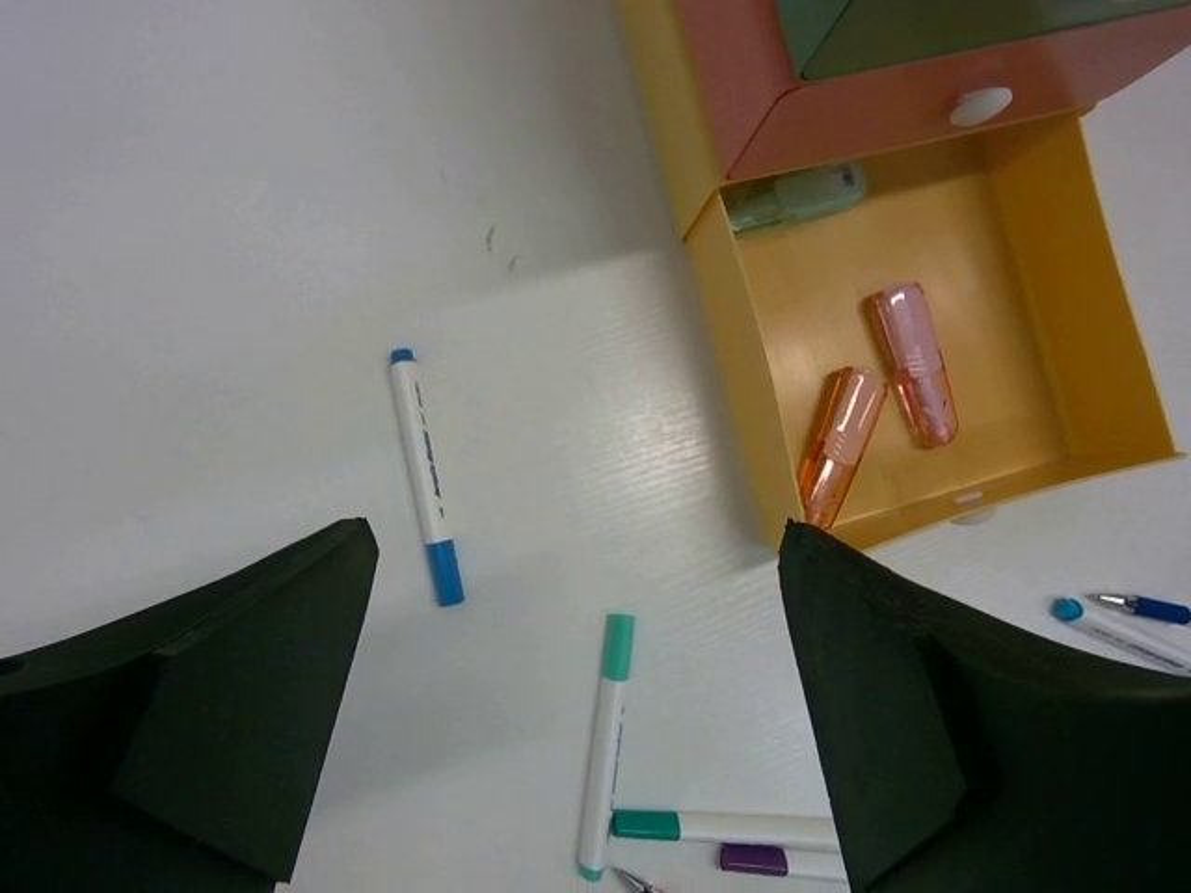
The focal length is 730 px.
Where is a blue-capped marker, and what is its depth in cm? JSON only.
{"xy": [402, 363], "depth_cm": 34.3}
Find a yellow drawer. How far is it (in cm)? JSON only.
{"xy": [987, 218], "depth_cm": 39.1}
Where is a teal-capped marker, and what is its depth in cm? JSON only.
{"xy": [622, 624], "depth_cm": 34.7}
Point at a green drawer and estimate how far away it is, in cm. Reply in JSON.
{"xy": [838, 38], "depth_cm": 20.0}
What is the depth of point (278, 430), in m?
0.340
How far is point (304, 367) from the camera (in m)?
0.344
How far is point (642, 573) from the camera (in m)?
0.356
